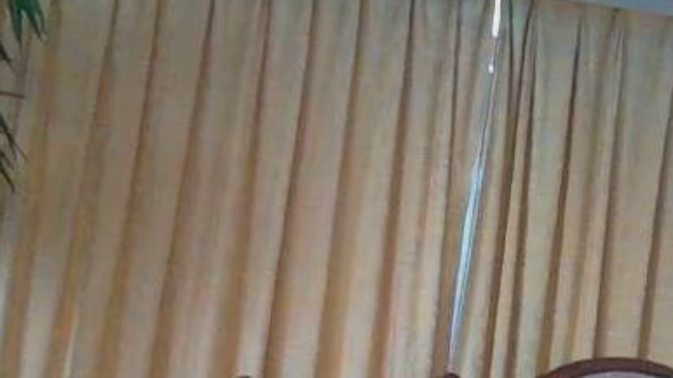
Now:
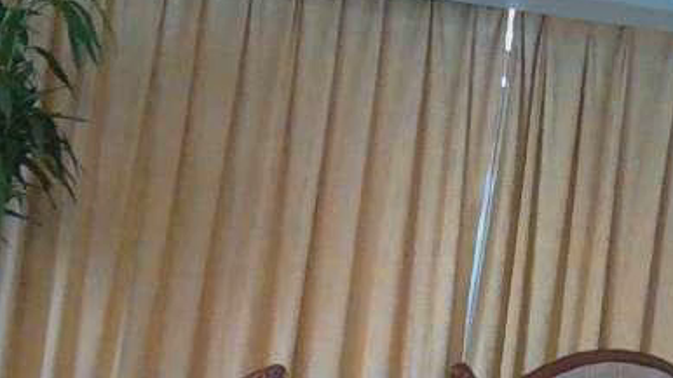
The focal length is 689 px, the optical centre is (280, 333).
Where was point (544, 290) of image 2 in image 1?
[536, 292]
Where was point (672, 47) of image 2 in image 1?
[668, 32]
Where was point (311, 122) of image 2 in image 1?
[282, 108]
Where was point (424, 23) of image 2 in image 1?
[405, 2]
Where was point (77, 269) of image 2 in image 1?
[22, 269]
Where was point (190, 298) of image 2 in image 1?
[149, 302]
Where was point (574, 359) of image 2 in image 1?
[574, 369]
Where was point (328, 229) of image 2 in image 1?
[302, 225]
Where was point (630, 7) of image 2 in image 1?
out of view
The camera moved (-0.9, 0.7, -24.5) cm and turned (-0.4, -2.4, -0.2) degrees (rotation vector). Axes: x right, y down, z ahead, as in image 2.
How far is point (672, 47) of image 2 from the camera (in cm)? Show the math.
Match in image 1: (668, 32)
Lens distortion: small
With the camera's turn undone = (668, 32) rotated by (0.4, 2.4, 0.2) degrees = (709, 20)
Shift in x = 709 − 672 = 37 px
Pixels from centre = 709 − 280 = 429 px
Depth = (focal length × move right − pixels from centre × move ahead) / shift = (689 × (-0.9) − 429 × (-24.5)) / 37 = (-620.1 − (-10510.5)) / 37 = 9890.4 / 37 = 267.3 cm
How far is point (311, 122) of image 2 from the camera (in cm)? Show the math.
Match in image 1: (282, 108)
Lens distortion: small
With the camera's turn undone = (282, 108) rotated by (0.4, 2.4, 0.2) degrees = (312, 102)
Shift in y = 102 − 122 = -20 px
Pixels from centre = 102 − 333 = -231 px
Depth = (focal length × move down − pixels from centre × move ahead) / shift = (689 × 0.7 − (-231) × (-24.5)) / (-20) = (482.3 − 5659.5) / (-20) = -5177.2 / (-20) = 258.9 cm
